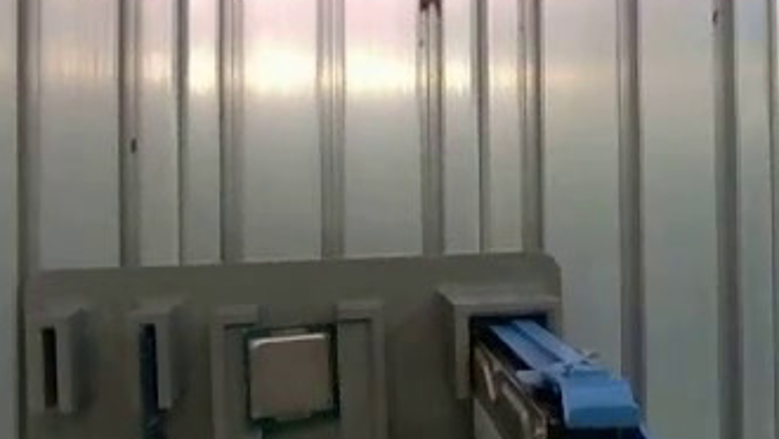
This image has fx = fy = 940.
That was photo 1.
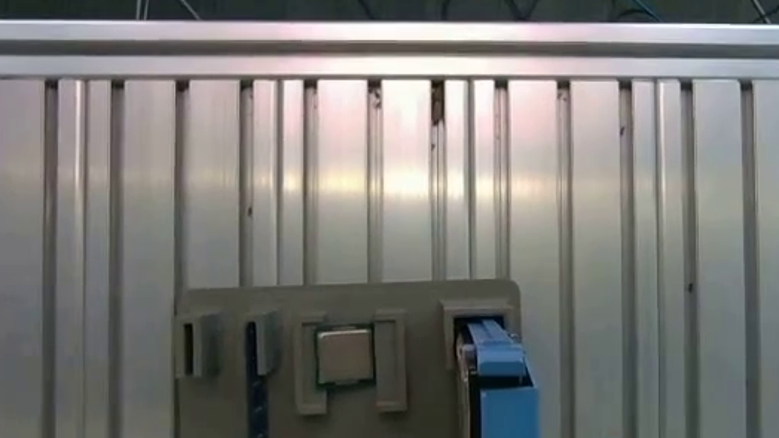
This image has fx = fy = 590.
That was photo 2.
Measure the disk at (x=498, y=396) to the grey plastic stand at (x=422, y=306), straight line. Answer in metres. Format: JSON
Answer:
{"value_m": 0.155}
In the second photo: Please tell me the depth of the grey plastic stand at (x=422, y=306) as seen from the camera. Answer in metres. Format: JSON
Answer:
{"value_m": 0.357}
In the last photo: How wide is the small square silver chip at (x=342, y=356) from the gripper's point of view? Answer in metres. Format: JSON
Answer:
{"value_m": 0.032}
